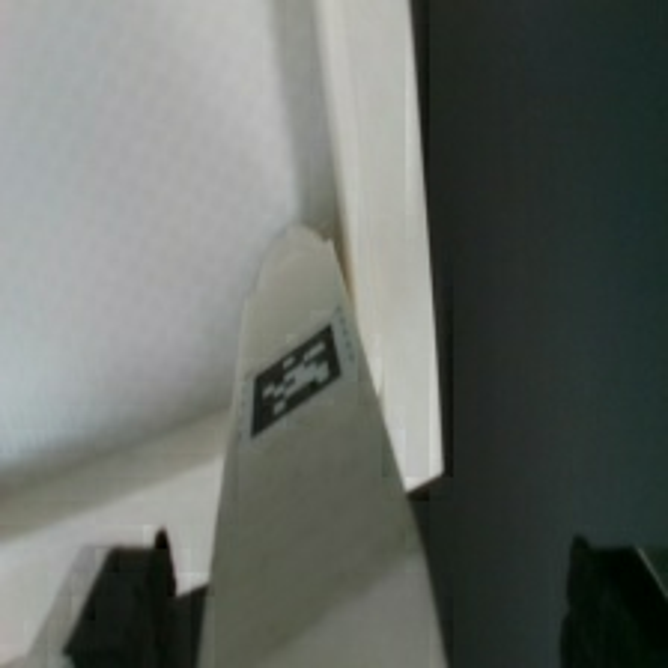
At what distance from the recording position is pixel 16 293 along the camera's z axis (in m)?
0.17

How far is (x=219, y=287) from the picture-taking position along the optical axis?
0.18 m

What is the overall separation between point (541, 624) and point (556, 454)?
53 millimetres

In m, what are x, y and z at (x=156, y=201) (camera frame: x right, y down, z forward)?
(-0.067, -0.026, 0.172)

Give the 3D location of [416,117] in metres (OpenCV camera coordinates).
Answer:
(0.025, -0.039, 0.154)

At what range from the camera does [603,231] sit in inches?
8.00

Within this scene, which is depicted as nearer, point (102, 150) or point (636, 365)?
point (102, 150)

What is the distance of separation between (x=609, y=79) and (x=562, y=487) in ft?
0.34

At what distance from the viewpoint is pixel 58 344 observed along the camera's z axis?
0.18 metres

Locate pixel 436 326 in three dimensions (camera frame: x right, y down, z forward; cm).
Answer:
(4.1, -0.1, 19.9)

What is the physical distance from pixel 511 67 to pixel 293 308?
0.365 ft

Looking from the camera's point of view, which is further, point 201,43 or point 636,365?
point 636,365

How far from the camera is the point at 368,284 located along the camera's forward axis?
6.39 inches

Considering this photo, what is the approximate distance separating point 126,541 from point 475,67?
161mm

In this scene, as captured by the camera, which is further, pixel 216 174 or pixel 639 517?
pixel 639 517

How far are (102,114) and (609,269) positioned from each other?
0.21m

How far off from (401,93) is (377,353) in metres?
0.05

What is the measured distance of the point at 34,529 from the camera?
16.2 cm

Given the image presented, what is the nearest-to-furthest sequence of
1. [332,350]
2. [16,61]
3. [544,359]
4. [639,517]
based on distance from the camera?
[332,350]
[16,61]
[544,359]
[639,517]

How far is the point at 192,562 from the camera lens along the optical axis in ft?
0.56

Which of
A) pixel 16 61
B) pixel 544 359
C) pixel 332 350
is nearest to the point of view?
pixel 332 350

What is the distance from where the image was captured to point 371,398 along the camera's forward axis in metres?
0.09

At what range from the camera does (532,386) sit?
21.1cm
